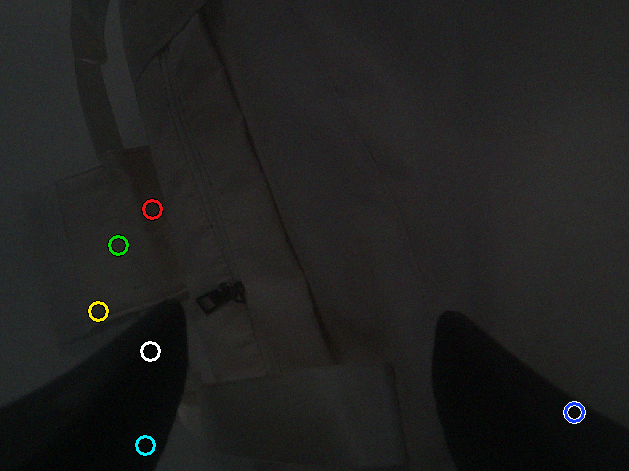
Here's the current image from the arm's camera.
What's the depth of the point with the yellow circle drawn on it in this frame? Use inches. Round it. 13 inches
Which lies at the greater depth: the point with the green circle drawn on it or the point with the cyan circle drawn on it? the point with the green circle drawn on it
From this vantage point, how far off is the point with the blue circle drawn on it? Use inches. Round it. 3 inches
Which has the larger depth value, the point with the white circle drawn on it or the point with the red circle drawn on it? the point with the red circle drawn on it
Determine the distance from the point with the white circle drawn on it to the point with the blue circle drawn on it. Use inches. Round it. 3 inches
